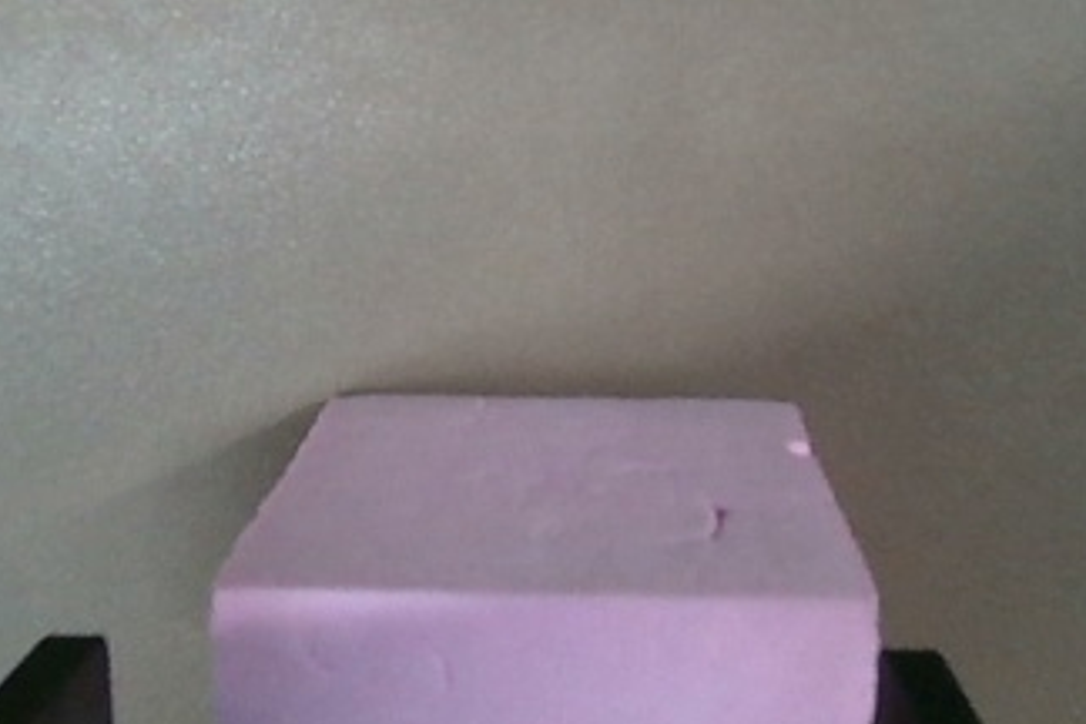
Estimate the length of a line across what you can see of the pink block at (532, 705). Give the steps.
Real span ≈ 6.3 cm
Endpoints: (216, 705), (869, 705)
Span in the image = 869 − 216 = 653 px
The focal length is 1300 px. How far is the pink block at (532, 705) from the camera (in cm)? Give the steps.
Depth = focal length × real span / span in the image = 1300 × 6.3 / 653 = 12.5 cm
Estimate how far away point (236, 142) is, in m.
0.174
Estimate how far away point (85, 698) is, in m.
0.144
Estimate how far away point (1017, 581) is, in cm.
18.1
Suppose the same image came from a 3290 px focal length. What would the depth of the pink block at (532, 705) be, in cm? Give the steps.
Depth = focal length × real span / span in the image = 3290 × 6.3 / 653 = 31.7 cm
